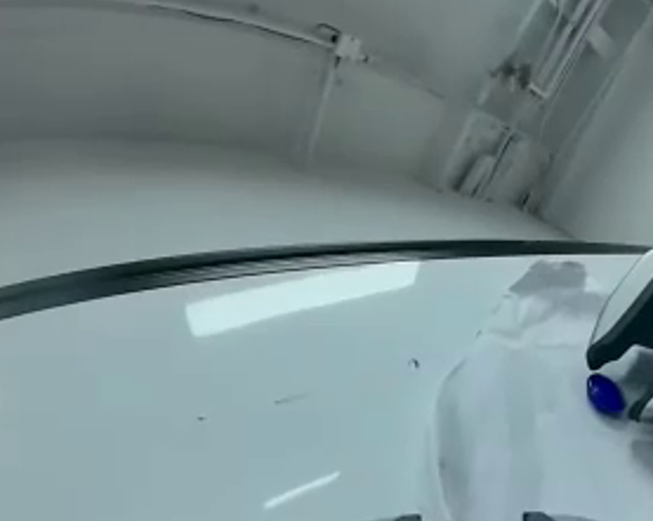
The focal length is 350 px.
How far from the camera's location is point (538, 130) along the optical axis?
1978 mm

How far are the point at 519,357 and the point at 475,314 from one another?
0.04m

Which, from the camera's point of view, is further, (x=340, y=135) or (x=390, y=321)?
(x=340, y=135)

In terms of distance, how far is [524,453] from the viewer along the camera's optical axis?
4.44 inches

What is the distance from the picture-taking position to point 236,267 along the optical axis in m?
0.22

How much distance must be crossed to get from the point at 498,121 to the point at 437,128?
1.246 feet

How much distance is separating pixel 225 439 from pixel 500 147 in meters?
2.22

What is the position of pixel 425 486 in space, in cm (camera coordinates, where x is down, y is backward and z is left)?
(8.6, -11.5, -3.2)

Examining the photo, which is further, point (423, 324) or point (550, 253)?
point (550, 253)

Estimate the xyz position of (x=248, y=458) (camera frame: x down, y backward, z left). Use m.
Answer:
(0.070, -0.124, 0.033)

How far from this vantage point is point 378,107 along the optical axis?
161.9 centimetres

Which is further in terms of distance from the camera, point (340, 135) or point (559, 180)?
point (559, 180)

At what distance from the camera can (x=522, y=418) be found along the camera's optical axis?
0.408 ft

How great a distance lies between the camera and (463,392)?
146 mm

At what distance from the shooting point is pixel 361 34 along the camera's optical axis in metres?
1.43

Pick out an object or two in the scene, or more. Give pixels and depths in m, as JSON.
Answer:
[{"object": "paper", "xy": [642, 465], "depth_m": 0.102}]

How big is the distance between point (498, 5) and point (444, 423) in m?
2.03

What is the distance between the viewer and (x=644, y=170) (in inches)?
63.18
